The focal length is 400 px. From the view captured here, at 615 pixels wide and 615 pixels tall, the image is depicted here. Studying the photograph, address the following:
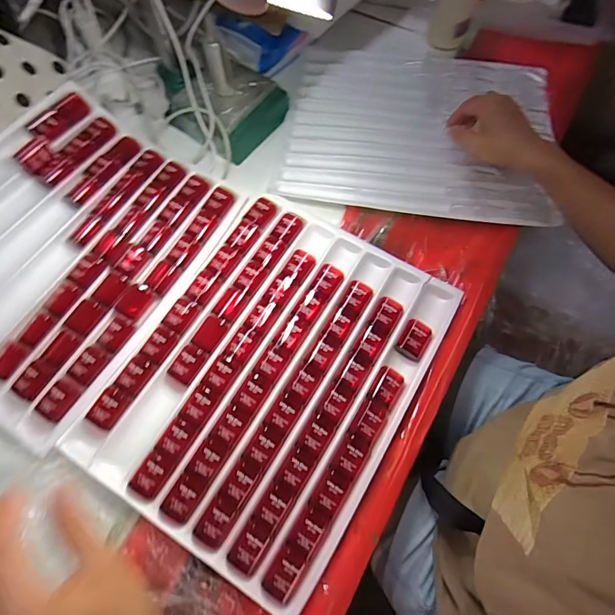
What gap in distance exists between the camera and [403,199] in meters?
0.54

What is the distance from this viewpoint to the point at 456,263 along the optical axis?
534 millimetres

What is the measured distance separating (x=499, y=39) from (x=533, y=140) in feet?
0.96

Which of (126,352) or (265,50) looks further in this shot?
(265,50)

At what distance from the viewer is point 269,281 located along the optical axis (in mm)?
498

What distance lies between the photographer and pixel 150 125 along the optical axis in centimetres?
61.0

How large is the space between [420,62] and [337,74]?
0.14m

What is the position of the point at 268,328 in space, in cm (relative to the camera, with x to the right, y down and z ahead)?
(-4.6, 2.5, 47.1)

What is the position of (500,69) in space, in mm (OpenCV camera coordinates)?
(308, -380, 636)

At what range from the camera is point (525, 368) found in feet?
1.74

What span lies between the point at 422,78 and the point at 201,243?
43.7 centimetres

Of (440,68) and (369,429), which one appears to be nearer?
(369,429)

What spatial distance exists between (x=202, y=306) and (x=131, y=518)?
238mm

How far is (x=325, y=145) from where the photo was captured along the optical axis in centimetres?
59.2

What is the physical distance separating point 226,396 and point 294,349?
0.09m

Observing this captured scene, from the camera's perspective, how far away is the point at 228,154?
582 millimetres

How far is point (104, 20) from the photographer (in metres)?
0.66

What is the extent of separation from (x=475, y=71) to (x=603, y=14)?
0.25 m

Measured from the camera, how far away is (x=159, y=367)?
0.45 m

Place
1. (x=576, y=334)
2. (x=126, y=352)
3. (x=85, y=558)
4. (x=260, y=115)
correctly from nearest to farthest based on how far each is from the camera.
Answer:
(x=85, y=558) → (x=126, y=352) → (x=260, y=115) → (x=576, y=334)

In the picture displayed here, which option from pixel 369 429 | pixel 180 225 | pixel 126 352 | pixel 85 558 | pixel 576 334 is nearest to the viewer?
pixel 85 558

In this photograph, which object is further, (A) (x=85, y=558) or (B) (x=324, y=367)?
(B) (x=324, y=367)

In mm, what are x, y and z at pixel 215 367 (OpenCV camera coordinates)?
(-103, 67, 449)
